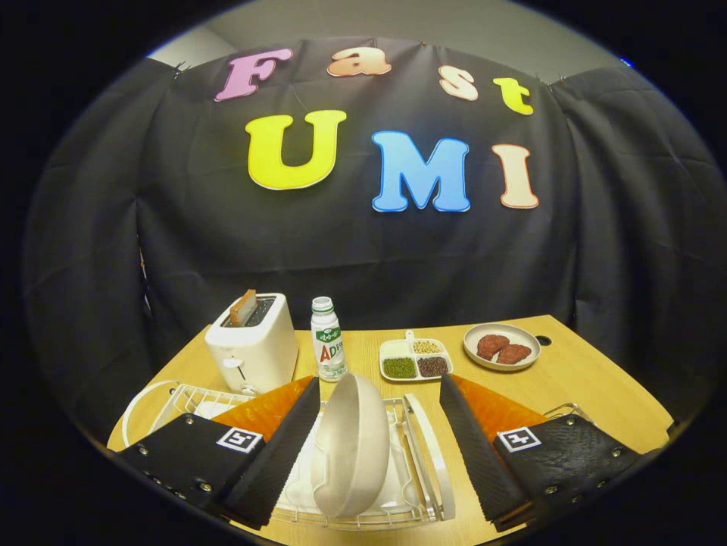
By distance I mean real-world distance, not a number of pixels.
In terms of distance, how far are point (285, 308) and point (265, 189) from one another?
447 mm

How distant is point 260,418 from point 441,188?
841 millimetres

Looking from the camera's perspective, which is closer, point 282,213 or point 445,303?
point 282,213

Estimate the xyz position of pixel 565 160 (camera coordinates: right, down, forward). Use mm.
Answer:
(894, -612, 726)

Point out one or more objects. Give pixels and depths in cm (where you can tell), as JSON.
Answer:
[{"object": "white toaster", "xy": [254, 341], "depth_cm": 34.5}, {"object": "small white bottle", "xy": [328, 339], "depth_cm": 41.7}, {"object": "wooden table", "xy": [575, 379], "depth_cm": 35.1}, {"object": "pale grey plate", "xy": [351, 444]}, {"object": "white wire dish rack", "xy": [416, 462]}]

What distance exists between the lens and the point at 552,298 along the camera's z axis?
83.7 cm

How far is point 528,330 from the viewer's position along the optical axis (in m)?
0.606

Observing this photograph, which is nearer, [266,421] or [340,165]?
[266,421]

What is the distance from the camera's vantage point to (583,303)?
75.1 centimetres

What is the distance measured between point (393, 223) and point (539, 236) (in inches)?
23.57

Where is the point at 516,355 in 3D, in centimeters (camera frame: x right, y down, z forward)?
(35.6, 22.0, 47.1)

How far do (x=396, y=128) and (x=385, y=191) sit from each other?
270 millimetres

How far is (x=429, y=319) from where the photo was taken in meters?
0.853

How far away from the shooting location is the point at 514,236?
2.642 feet

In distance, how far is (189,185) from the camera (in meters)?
0.633

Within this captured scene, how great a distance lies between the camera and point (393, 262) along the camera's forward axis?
0.796 metres

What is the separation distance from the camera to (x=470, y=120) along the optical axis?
70.8 centimetres

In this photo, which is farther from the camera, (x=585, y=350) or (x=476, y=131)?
(x=476, y=131)
